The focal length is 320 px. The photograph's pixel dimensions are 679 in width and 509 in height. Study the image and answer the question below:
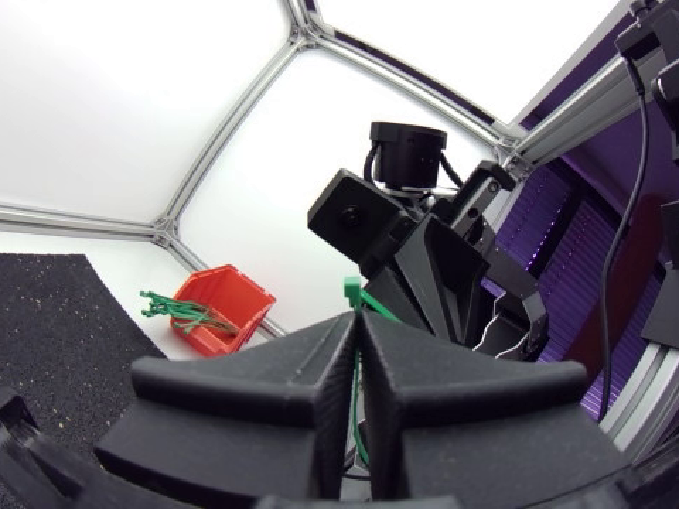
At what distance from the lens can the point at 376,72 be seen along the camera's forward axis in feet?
2.553

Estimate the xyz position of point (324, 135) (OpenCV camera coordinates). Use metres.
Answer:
(-0.042, -0.320, 0.819)

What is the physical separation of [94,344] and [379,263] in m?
0.435

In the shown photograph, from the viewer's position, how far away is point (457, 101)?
30.10 inches

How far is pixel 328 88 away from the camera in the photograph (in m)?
0.815

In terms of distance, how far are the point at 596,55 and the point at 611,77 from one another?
1676mm

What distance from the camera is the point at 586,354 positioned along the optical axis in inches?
67.00

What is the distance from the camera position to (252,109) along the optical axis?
84.7cm

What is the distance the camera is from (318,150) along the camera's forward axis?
822 mm

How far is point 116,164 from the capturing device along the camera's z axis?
0.593 m

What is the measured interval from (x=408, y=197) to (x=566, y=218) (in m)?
2.648

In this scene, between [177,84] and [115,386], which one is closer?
[115,386]

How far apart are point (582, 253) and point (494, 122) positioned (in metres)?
2.235

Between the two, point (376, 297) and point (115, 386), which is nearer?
point (376, 297)

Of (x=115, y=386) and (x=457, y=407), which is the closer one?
(x=457, y=407)

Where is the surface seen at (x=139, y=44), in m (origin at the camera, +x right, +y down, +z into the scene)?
(-0.401, -0.396, 0.434)

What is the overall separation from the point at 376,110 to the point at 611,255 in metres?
0.745

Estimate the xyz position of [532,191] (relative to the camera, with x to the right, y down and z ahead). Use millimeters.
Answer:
(1631, -511, 2325)

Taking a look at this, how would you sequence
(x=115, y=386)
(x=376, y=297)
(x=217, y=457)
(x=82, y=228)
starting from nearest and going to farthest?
(x=217, y=457)
(x=376, y=297)
(x=115, y=386)
(x=82, y=228)

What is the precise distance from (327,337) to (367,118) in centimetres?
82.4

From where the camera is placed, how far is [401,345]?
0.068m

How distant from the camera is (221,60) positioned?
662 mm

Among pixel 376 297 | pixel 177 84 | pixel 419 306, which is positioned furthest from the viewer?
pixel 177 84
